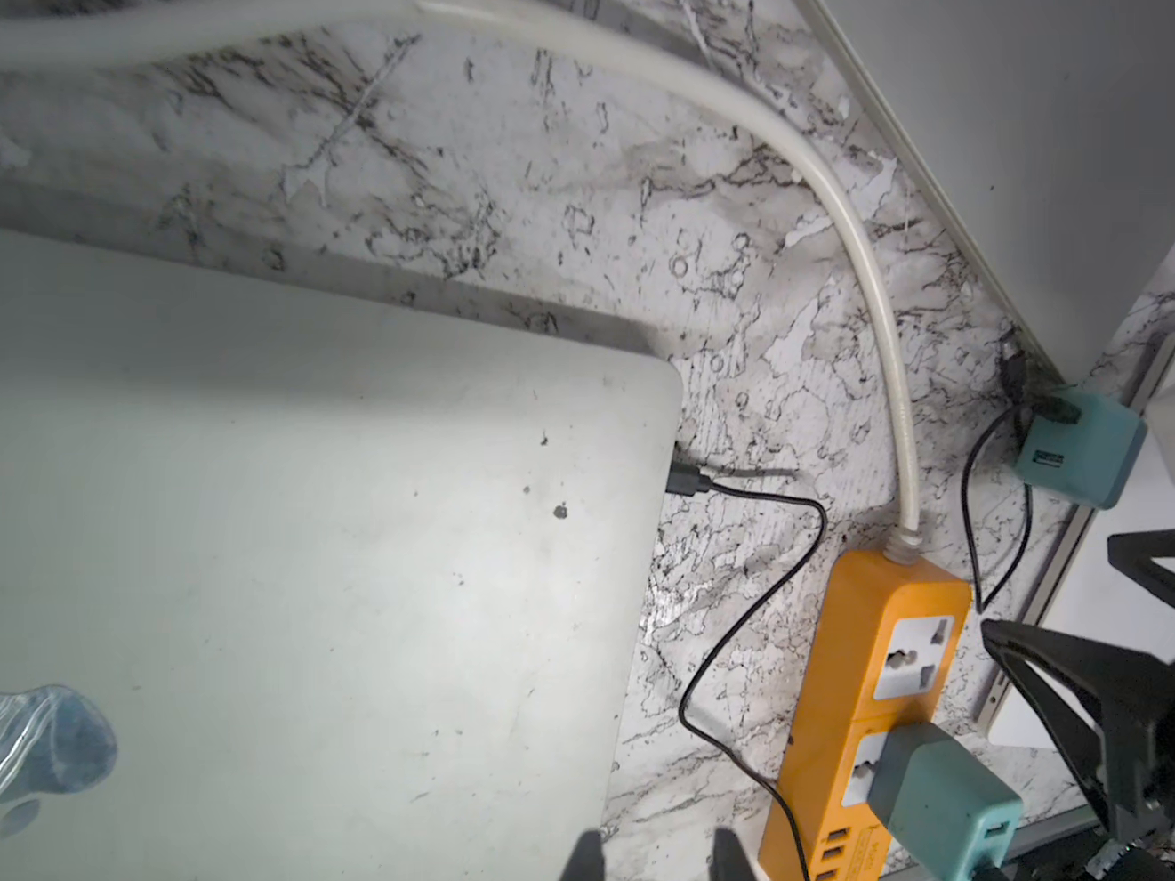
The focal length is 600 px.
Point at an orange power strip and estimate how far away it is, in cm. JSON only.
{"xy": [896, 610], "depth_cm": 22.2}
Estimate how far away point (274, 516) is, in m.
0.144
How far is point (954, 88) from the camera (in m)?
0.180
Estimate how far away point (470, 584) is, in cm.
16.8
